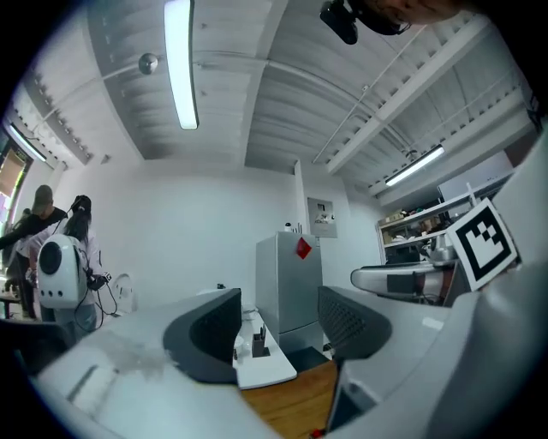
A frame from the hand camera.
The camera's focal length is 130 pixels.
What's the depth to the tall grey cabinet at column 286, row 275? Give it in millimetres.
971 millimetres
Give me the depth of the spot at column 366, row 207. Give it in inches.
97.0 inches
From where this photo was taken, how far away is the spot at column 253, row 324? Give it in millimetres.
828 millimetres
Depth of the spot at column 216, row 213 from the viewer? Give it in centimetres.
150.0 centimetres
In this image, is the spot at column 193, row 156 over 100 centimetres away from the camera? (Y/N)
Y
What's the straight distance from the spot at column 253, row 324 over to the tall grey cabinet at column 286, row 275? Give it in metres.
0.463 metres
